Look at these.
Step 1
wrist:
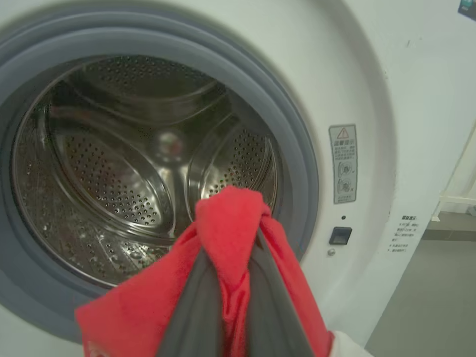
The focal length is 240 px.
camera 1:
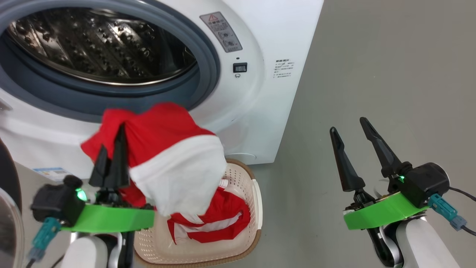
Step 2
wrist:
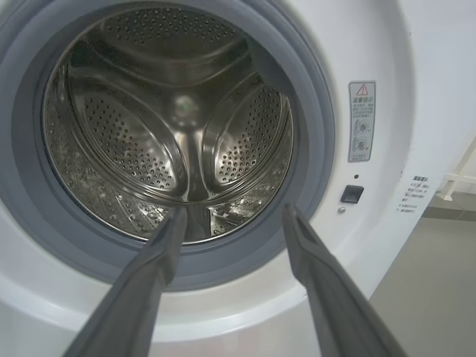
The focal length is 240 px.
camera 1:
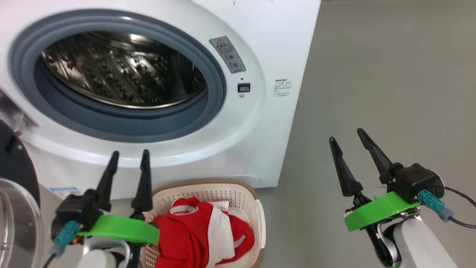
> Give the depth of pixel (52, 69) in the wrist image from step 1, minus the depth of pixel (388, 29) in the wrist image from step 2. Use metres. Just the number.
-0.031
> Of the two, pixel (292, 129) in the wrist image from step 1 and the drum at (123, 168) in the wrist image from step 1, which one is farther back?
drum at (123, 168) in the wrist image from step 1
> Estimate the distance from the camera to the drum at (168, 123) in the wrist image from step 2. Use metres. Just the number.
0.548
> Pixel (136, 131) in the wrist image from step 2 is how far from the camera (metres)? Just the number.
0.540
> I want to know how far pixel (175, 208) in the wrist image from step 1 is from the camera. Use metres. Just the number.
0.591
